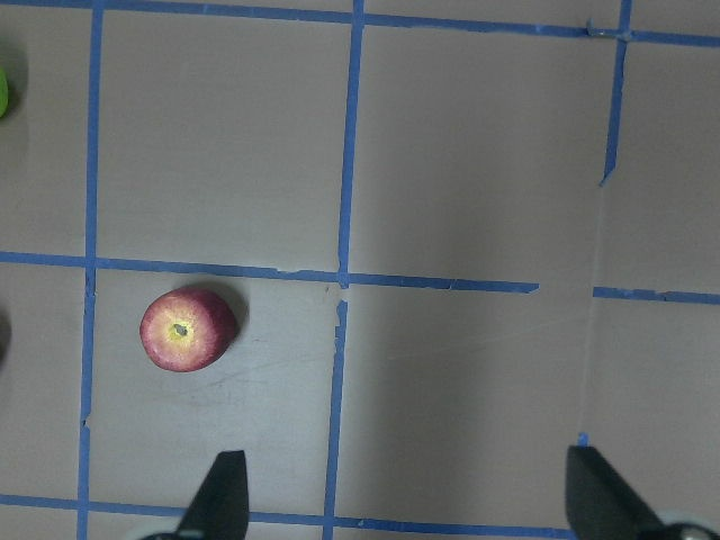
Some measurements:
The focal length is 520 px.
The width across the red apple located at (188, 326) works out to 77 mm.
